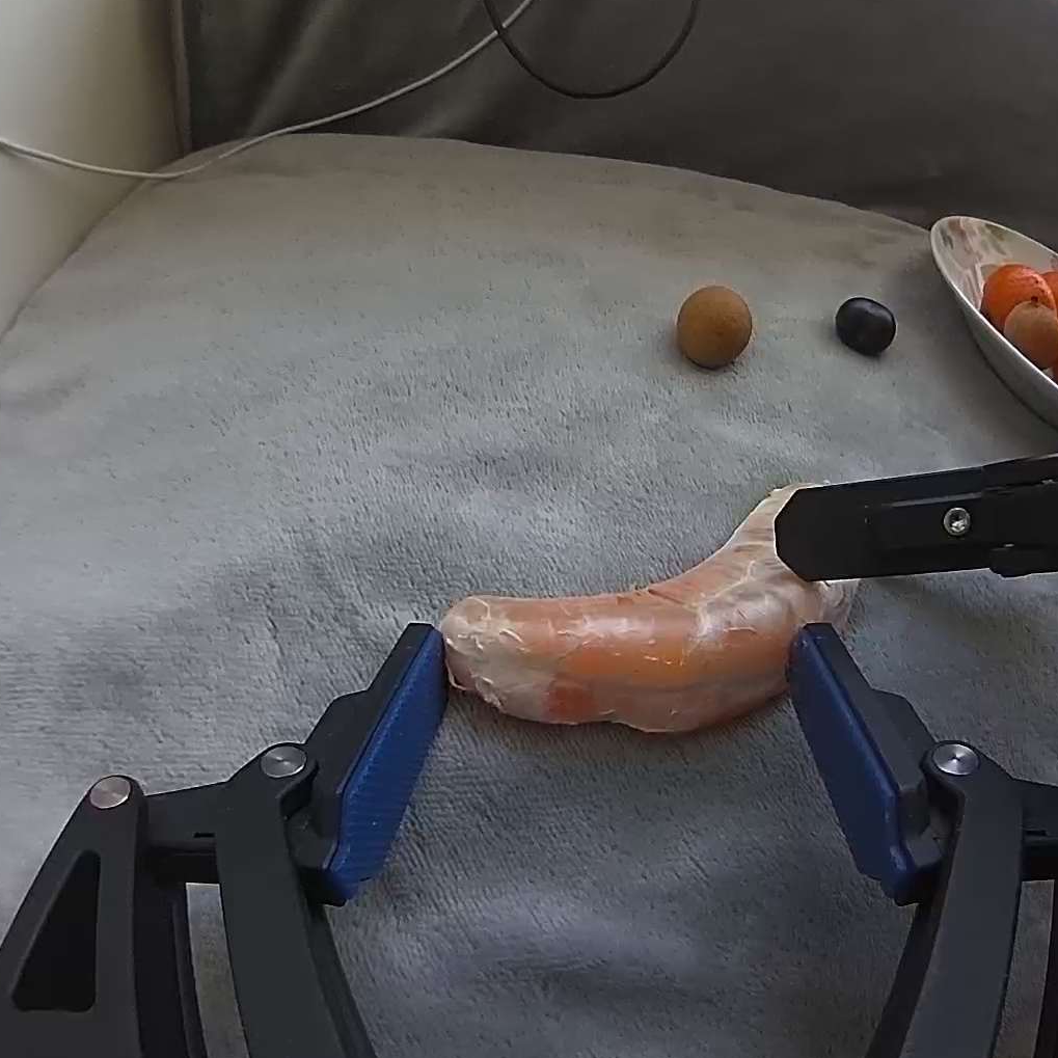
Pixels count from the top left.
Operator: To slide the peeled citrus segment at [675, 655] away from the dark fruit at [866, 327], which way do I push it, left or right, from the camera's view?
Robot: left
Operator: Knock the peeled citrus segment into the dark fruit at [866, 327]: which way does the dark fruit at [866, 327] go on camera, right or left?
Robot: right
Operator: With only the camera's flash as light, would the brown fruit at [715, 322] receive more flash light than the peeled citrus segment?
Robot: no
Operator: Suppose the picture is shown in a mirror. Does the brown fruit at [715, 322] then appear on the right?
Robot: no
